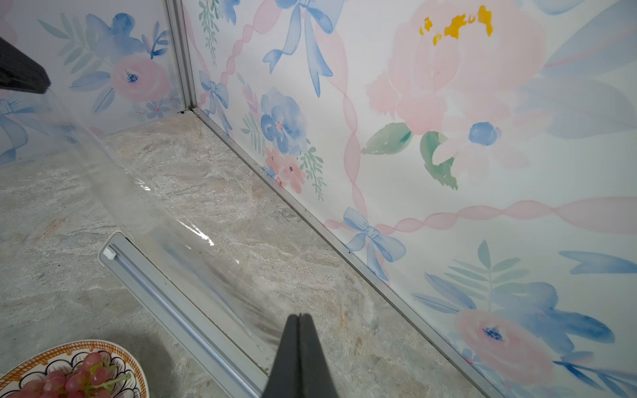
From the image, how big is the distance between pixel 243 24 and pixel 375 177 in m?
0.403

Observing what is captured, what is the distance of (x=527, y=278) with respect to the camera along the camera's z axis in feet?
1.048

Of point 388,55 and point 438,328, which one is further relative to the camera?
point 438,328

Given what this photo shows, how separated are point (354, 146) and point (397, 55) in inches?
5.79

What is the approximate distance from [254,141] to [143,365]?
1.588 ft

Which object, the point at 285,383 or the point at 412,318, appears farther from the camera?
the point at 412,318

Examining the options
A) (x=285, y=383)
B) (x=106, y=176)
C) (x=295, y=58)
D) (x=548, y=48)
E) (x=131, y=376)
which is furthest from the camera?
(x=106, y=176)

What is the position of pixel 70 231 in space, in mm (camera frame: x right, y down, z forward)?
(-439, 56, 416)

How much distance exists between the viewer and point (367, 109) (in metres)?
0.370

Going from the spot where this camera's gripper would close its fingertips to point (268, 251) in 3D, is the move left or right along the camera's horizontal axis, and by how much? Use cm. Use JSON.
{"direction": "left", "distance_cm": 8.0}

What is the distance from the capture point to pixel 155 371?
1.079 feet

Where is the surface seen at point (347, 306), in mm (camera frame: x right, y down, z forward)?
(87, 203, 451)

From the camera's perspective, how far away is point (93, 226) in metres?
0.430

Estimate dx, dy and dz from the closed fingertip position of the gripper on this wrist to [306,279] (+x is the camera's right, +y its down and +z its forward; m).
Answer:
(0.003, 0.105, 0.367)

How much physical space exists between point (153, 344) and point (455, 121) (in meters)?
0.537

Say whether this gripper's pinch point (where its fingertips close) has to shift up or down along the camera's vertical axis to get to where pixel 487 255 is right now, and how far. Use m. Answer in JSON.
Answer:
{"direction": "down", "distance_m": 0.030}

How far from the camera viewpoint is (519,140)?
263 millimetres

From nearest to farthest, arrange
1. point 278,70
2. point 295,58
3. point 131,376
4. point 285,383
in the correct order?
point 285,383 < point 131,376 < point 295,58 < point 278,70

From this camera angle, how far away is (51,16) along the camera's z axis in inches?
17.86

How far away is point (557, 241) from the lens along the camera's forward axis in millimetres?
280

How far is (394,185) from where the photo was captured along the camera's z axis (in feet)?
1.300

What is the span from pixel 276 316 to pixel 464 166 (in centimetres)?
38.2

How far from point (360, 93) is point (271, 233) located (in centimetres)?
32.2

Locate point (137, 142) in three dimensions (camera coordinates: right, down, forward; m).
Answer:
(-0.433, -0.137, 0.576)

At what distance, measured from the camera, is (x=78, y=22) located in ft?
1.587

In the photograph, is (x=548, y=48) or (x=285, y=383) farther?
(x=548, y=48)

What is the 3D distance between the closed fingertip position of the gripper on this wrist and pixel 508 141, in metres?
0.324
